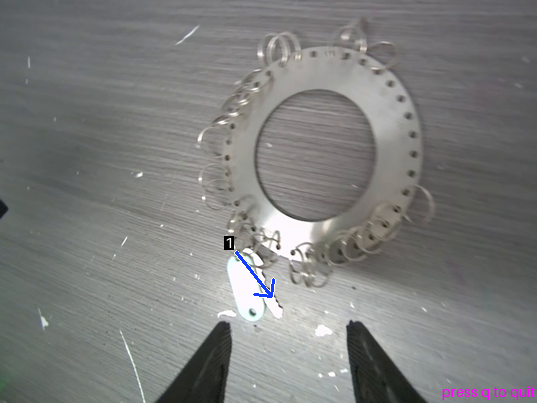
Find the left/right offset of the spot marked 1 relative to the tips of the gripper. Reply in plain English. Roughly 1.3 centimeters to the left for the spot marked 1.
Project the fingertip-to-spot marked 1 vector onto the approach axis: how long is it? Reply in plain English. Roughly 6.0 centimeters ahead of the tips.
